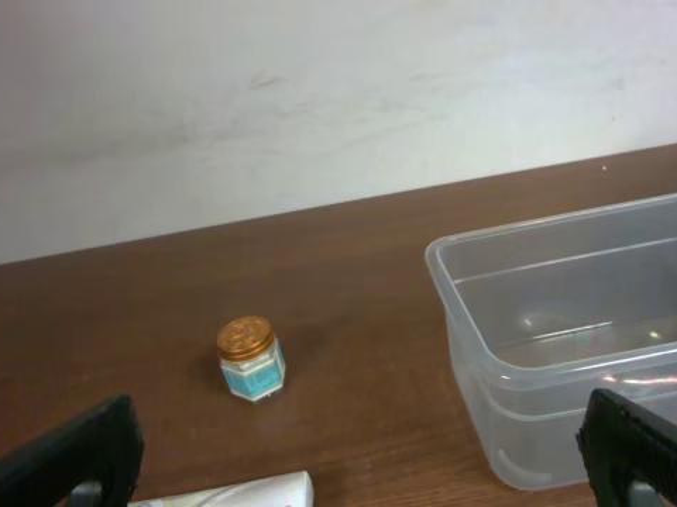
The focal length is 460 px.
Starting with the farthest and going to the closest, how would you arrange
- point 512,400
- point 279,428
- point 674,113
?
1. point 674,113
2. point 279,428
3. point 512,400

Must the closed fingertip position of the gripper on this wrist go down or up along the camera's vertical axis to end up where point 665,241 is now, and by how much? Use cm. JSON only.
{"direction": "up", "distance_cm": 4.2}

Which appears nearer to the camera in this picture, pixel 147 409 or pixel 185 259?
pixel 147 409

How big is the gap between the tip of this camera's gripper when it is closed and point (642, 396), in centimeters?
17.1

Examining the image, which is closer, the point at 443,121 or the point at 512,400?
the point at 512,400

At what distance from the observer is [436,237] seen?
49.9 centimetres

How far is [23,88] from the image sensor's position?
1.758ft

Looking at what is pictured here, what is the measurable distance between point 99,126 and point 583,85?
1.982 feet

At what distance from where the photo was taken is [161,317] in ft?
1.50

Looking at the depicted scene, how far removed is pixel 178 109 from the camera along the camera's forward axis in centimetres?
55.6

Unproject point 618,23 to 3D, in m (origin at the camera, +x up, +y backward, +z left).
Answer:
(0.284, -0.539, -0.344)

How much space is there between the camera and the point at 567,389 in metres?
0.19

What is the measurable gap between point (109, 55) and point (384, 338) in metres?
0.44

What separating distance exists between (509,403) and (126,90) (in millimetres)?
535

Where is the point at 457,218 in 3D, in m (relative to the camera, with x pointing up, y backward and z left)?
(0.040, -0.526, -0.139)

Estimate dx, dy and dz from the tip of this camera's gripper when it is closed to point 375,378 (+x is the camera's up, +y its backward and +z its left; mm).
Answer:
(-58, -241, -23)

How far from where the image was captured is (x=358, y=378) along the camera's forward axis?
1.114 ft

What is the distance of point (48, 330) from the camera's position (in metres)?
0.47

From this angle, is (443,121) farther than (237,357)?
Yes

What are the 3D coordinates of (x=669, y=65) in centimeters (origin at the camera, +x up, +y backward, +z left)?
(24.5, -56.5, -42.9)

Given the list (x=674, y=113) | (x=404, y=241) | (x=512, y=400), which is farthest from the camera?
(x=674, y=113)

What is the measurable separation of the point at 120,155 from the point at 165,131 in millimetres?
65

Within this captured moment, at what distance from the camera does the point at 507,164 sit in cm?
61.5

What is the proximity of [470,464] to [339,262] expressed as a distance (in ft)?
0.87

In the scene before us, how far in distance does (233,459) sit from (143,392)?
0.374 ft

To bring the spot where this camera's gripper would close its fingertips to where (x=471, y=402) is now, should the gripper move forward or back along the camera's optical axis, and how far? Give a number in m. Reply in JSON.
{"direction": "forward", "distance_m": 0.175}

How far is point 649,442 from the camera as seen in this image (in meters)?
0.07
